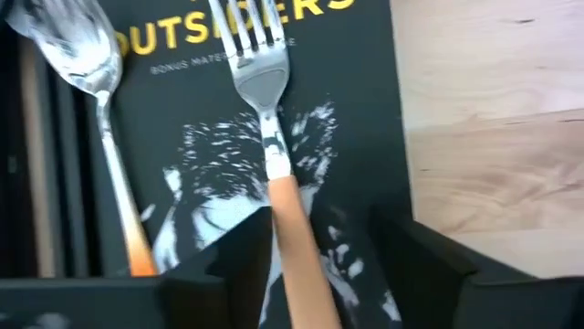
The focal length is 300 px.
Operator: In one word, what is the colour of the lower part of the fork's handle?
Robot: Orange
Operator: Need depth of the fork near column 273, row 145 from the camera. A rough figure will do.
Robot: approx. 11cm
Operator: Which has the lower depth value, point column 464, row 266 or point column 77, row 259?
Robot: point column 464, row 266
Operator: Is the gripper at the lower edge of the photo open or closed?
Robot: The gripper is open.
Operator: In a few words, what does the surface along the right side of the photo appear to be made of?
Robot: Light-coloured wood
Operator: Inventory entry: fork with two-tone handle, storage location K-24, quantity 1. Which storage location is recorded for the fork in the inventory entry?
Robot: The recorded storage location is K-24.
